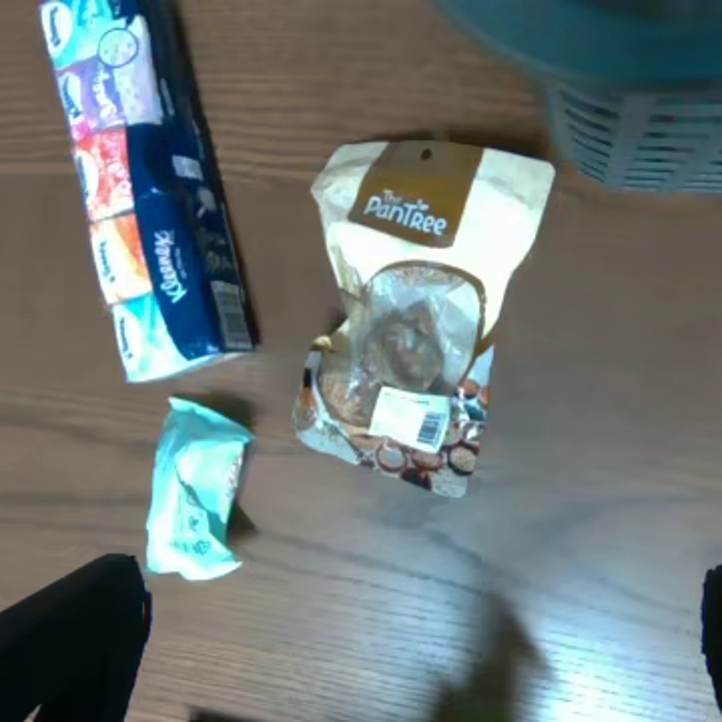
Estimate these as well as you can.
Suppose the picture is drawn on a screen starting at its top row. Which shows up first, the small teal packet at column 205, row 440 or the beige PanTree pouch? the beige PanTree pouch
In which direction, leftward or rightward from the camera, would a sideways sweep of the beige PanTree pouch bring it into contact with the small teal packet at column 205, row 440? leftward
After rotating the picture a whole turn, is the beige PanTree pouch on the right or left of the small teal packet at column 205, row 440? right
If you index the photo as a matrix with rows counted from the top, does the small teal packet at column 205, row 440 sit in a later row than the beige PanTree pouch? yes
